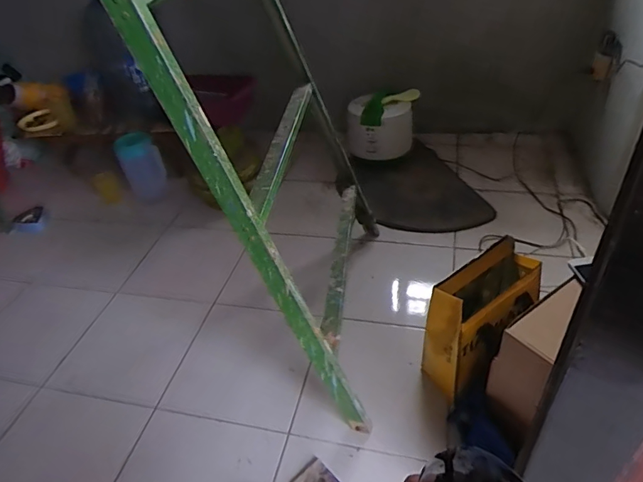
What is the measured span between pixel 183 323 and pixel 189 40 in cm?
72.6

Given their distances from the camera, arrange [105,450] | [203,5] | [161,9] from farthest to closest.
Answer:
1. [203,5]
2. [161,9]
3. [105,450]

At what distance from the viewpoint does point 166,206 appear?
1553 mm

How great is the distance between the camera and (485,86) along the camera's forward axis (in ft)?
5.937

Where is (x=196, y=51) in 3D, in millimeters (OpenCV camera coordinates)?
(-330, -504, 1176)

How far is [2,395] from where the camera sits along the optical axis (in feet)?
3.397

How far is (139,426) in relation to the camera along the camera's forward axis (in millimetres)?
938

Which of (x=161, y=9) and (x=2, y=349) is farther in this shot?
(x=2, y=349)

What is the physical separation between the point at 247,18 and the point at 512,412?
115.0 centimetres

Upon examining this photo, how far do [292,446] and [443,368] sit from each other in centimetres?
32.7

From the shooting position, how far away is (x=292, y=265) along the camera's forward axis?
111.3cm

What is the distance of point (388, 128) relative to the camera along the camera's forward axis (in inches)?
58.01

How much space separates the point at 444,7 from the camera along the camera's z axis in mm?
1670

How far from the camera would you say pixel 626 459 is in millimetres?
467

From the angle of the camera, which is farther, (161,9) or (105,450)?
(161,9)

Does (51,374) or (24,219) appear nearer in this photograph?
(51,374)

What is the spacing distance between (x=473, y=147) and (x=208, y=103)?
956 millimetres

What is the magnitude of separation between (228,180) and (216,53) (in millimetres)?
812

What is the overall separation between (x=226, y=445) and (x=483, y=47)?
1.666 metres

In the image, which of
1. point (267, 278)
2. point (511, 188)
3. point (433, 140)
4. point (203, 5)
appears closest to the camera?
point (267, 278)

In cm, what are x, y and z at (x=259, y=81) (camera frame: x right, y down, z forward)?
(-19.0, -48.8, 135.9)

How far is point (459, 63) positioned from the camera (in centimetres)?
177.0

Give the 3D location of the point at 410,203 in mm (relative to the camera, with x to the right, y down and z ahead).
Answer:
(287, -120, 1422)
